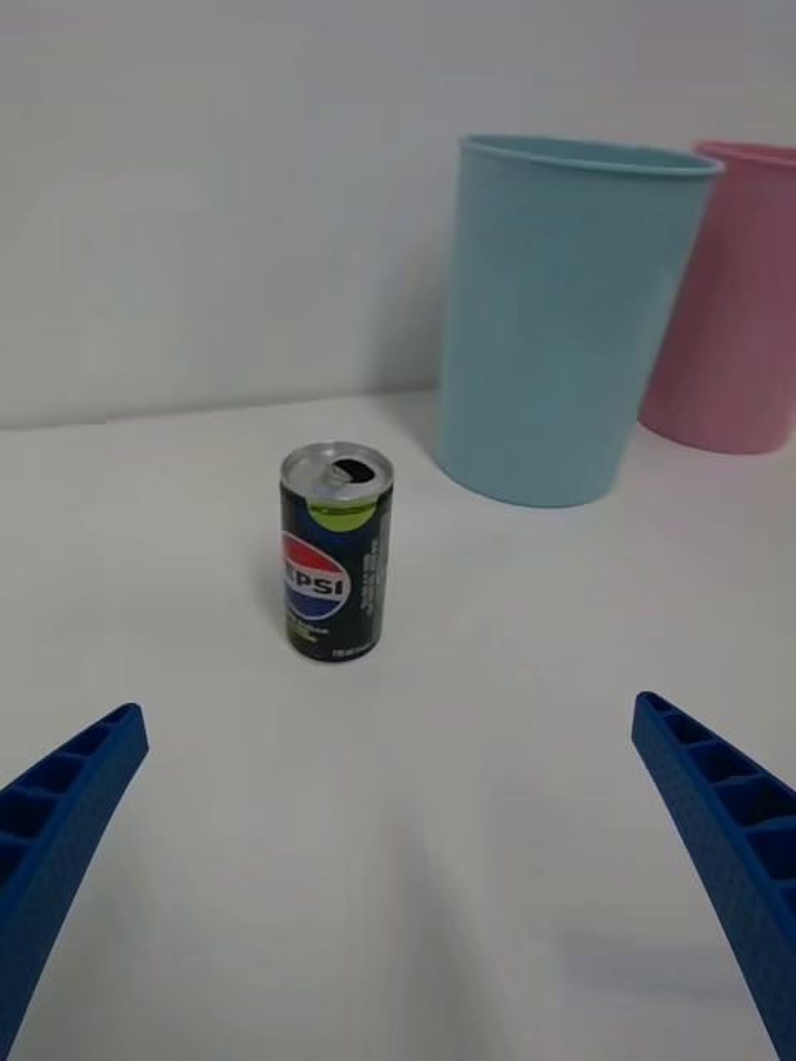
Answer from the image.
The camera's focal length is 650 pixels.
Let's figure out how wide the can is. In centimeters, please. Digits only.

5.0

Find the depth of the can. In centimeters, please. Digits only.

28.4

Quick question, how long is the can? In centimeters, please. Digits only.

11.1

